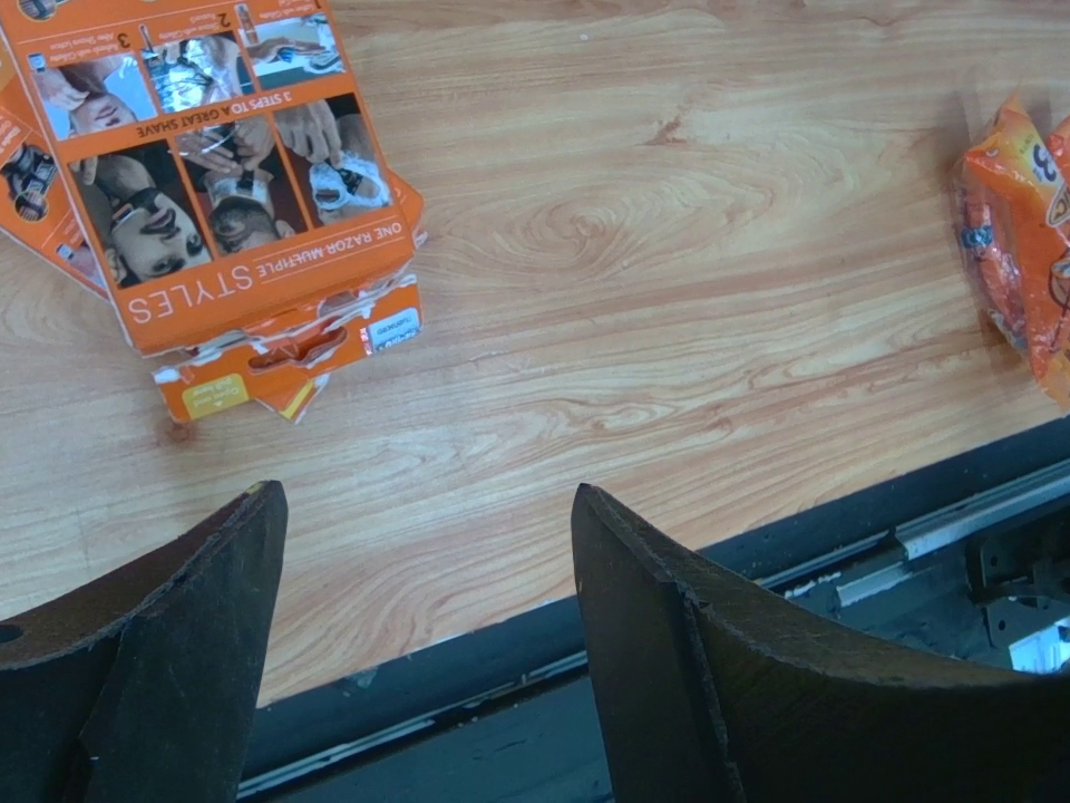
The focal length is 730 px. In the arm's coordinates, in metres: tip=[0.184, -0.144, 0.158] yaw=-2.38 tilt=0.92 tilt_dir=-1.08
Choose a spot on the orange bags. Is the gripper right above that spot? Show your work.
Orange bags: at (1050, 219)
Going straight down, the gripper lands at: (305, 455)
Error right in the picture ≈ 0.377 m
Error up in the picture ≈ 0.123 m
Picture right, in the arm's axes = (cos(yaw), sin(yaw)) = (cos(-2.38), sin(-2.38)) = (-0.724, -0.690)
Picture up, in the arm's axes = (-sin(yaw), cos(yaw)) = (0.690, -0.724)
Move = error right × picture right + error up × picture up = 0.377 × (-0.724, -0.690) + 0.123 × (0.690, -0.724) = (-0.188, -0.349) m
Target = tip + move = (0.184, -0.144) + (-0.188, -0.349) = (-0.004, -0.493) m
Length of the move = √((-0.188)² + (-0.349)²) = 0.396 m
Lined up (within 0.02 m)? 0.396 ≥ 0.02, so no
